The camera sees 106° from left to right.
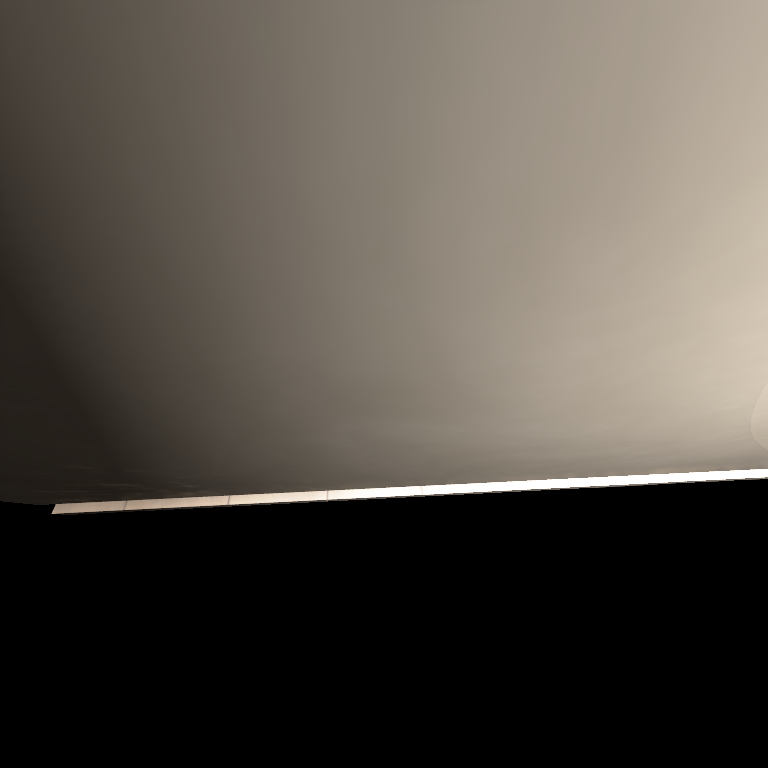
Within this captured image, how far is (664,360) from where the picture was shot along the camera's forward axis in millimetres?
281

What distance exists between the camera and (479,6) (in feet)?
0.281

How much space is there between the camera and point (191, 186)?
0.124 m

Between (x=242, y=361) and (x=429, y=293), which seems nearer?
(x=429, y=293)

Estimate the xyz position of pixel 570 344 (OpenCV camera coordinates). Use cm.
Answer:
(16.2, -3.4, 24.7)

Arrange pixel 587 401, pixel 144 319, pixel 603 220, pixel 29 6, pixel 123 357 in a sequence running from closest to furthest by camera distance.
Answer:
pixel 29 6 → pixel 603 220 → pixel 144 319 → pixel 123 357 → pixel 587 401

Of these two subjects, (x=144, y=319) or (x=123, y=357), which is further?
(x=123, y=357)

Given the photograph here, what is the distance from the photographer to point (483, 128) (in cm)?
11.2

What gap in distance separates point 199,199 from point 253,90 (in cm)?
5.2

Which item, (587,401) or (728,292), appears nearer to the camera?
(728,292)

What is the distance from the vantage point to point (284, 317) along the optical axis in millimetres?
199

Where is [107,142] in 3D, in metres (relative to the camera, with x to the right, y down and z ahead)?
(-0.106, -0.093, 0.109)

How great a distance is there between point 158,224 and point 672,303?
32.8 cm

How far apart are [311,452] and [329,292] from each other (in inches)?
14.91

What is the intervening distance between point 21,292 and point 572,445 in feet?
2.368

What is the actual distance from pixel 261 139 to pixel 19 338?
240 mm

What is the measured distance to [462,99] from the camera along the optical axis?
4.09 inches

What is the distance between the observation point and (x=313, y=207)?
13.5 centimetres

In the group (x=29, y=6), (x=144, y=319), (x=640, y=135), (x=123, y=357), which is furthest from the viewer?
(x=123, y=357)

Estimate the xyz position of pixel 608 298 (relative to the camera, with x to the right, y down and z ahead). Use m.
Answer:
(0.157, -0.060, 0.199)

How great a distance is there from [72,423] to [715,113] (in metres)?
0.569

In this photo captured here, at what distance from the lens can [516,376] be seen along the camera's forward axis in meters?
0.294

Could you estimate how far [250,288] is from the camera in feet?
0.574
